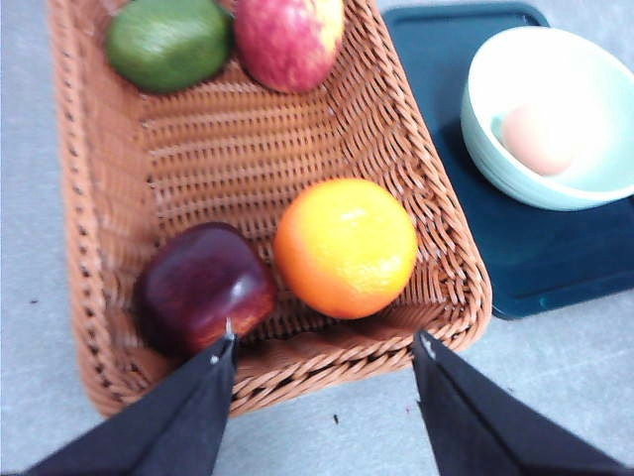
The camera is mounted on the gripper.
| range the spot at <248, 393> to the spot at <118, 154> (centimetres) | 16 |
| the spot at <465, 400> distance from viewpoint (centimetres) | 9 |
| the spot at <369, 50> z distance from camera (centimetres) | 30 |
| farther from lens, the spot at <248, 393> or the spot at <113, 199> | spot at <113, 199> |
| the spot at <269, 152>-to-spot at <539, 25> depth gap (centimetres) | 11 |
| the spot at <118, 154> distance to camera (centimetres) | 26 |
